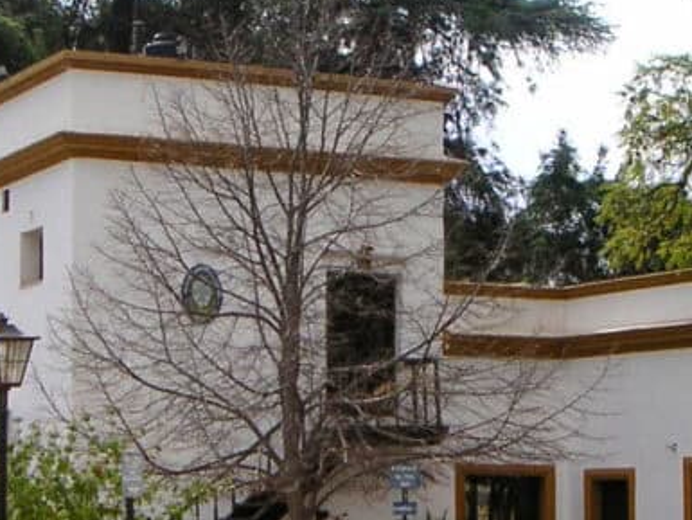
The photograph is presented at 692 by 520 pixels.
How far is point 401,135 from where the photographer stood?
80.8ft

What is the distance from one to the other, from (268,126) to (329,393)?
4.28 m

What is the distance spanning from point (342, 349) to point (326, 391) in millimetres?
4787

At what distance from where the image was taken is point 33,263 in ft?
82.5

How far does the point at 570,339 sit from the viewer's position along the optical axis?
26.7 meters

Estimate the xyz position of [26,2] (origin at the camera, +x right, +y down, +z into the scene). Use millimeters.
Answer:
(-7062, -5662, 44205)

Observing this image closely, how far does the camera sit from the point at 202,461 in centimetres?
2152

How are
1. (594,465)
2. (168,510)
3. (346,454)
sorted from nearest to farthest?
(168,510) < (346,454) < (594,465)

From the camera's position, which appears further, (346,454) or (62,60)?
(62,60)

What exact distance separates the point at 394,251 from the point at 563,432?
376 centimetres

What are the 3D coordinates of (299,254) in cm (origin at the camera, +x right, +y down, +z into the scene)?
(-43, -5, 1835)

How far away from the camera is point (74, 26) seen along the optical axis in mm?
43905

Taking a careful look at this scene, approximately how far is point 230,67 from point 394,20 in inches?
801

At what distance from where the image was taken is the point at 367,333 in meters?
24.3

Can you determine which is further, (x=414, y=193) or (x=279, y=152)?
(x=414, y=193)

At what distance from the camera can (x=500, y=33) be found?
1646 inches

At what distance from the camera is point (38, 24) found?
43.6 metres

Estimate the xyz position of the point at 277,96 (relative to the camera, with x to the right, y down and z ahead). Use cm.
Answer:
(-71, -170, 2071)

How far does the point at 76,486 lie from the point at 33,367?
43.2 feet

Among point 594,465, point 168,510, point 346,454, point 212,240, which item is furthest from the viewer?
point 594,465

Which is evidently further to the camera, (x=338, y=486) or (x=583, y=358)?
(x=583, y=358)

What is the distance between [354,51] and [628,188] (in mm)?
4447

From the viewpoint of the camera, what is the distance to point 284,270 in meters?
19.6
